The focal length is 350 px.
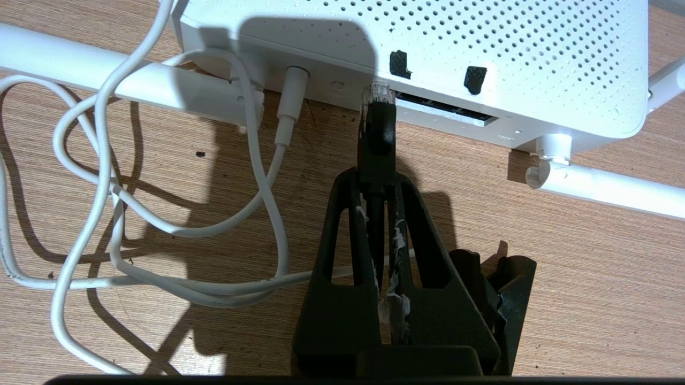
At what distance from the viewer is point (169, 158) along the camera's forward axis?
0.143 metres

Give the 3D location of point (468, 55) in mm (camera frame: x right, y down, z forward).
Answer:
(49, -56, 133)

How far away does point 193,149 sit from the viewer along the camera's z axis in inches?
5.73

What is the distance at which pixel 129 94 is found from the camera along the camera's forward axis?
0.126 m

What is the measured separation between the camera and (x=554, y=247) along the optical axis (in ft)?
0.563

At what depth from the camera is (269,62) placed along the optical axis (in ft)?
0.435

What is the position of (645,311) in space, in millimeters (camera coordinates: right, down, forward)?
(160, 59, 180)

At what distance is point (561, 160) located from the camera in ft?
0.481

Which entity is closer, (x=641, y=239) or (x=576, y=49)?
(x=576, y=49)

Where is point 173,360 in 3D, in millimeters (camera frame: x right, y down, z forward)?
(-66, 63, 135)

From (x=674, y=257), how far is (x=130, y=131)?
281 mm

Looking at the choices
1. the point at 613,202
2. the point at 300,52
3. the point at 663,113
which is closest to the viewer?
the point at 300,52

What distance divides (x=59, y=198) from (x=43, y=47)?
0.055m

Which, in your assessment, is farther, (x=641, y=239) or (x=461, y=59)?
(x=641, y=239)

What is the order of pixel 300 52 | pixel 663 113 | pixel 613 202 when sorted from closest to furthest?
pixel 300 52 → pixel 613 202 → pixel 663 113

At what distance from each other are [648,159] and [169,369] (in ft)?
0.871

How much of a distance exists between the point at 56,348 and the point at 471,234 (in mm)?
176

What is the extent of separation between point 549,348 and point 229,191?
0.548ft

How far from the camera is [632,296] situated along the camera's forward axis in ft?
0.587

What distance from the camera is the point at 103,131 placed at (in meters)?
0.117

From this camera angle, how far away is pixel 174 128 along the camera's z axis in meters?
0.145

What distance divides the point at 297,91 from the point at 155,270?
0.295ft
